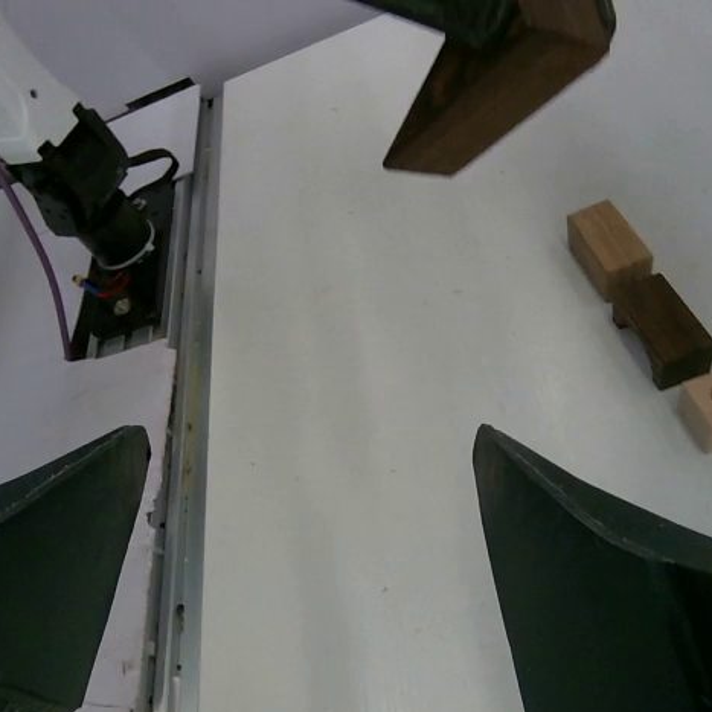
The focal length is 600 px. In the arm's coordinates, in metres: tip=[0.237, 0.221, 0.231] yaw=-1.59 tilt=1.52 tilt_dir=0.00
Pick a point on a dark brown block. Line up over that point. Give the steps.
Dark brown block: pixel (679, 346)
Going straight down, the gripper lands at: (451, 636)
Offset right in the picture ≈ 0.146 m
Offset up in the picture ≈ 0.131 m
Picture right, in the arm's axes = (cos(yaw), sin(yaw)) = (cos(-1.59), sin(-1.59)) = (-0.019, -1.000)
Picture up, in the arm's axes = (-sin(yaw), cos(yaw)) = (1.000, -0.019)
Move = offset right × picture right + offset up × picture up = 0.146 × (-0.019, -1.000) + 0.131 × (1.000, -0.019) = (0.128, -0.148) m
Target = tip + move = (0.237, 0.221) + (0.128, -0.148) = (0.365, 0.073) m
Length of the move = √(0.128² + (-0.148)²) = 0.196 m
Already lined up (within 0.02 m)? 0.196 ≥ 0.02, so no
